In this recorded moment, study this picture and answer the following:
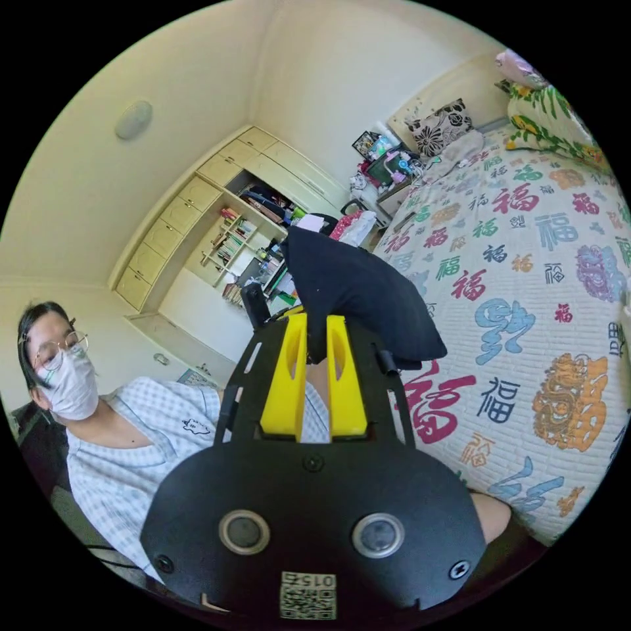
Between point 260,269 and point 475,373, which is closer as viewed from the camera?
point 475,373

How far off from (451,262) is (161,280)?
2.772 meters

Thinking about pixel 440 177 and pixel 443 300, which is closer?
pixel 443 300

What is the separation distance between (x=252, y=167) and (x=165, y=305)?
7.546 feet

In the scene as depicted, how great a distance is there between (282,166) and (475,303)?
2.726 meters

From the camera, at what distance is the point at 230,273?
2.418 metres

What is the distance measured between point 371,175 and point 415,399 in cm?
208.0

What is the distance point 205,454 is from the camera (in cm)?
4.3

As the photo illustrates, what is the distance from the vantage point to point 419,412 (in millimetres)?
319

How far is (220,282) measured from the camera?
7.973 feet

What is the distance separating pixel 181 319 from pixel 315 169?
115.14 inches

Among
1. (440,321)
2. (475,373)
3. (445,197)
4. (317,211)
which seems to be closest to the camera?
(475,373)

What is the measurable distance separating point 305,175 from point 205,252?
178.5 cm

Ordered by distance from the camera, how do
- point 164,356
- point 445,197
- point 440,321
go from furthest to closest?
point 164,356
point 445,197
point 440,321

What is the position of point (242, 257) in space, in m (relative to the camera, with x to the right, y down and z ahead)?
(-1.059, -0.903, 2.431)

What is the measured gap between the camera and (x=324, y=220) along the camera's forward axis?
5.811ft

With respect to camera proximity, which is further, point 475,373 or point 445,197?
point 445,197

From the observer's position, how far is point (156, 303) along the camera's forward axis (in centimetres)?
201.6

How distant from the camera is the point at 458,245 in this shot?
46.1 centimetres

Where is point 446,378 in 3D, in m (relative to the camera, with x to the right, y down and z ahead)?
(0.268, 0.119, 0.311)

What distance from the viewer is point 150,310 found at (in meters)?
1.895

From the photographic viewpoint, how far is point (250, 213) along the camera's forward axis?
2.084m

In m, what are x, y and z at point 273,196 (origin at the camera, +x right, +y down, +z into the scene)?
(-0.591, -1.704, 2.164)
